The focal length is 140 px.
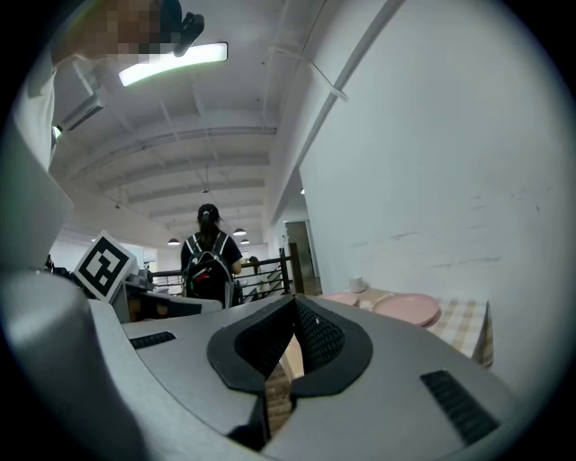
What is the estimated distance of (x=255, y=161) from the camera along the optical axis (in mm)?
3226

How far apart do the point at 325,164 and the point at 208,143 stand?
2.793 meters

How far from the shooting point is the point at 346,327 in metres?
0.062

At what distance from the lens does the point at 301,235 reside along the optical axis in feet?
17.048

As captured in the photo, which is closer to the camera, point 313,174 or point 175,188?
point 313,174

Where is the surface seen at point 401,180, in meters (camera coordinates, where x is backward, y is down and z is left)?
(-0.506, -0.220, -0.491)

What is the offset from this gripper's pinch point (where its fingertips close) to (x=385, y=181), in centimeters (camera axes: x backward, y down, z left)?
(-48.5, -29.2, -47.0)

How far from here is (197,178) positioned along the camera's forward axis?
3307mm

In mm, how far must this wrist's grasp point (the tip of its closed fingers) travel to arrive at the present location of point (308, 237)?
5117

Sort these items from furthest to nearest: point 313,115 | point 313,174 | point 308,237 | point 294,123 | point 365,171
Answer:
point 308,237 → point 294,123 → point 313,174 → point 313,115 → point 365,171

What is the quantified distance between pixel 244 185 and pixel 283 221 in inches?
75.82

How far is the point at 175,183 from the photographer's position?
317.4 centimetres

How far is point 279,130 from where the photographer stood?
6.978 ft

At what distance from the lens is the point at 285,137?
1.873 metres

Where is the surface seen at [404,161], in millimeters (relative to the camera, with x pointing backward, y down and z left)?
(-472, -301, -494)

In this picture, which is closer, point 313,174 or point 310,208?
point 313,174

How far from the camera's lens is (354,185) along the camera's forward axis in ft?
2.685

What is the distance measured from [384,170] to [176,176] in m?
4.550

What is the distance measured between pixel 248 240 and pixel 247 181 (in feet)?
7.297

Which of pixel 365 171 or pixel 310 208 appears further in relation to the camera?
pixel 310 208

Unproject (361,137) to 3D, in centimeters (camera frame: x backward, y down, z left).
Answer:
(-67.8, -55.0, -40.4)

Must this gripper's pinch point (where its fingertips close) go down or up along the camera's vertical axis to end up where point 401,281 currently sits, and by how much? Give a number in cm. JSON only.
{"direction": "down", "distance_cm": 20.6}

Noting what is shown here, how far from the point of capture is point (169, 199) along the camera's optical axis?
141.55 inches

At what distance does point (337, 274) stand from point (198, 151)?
362.6 centimetres

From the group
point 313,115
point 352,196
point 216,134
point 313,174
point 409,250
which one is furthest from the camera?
point 216,134

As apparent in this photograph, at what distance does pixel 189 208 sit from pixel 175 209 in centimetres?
56.8

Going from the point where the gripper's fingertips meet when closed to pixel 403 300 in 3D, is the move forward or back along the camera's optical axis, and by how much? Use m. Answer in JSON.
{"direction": "forward", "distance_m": 0.332}
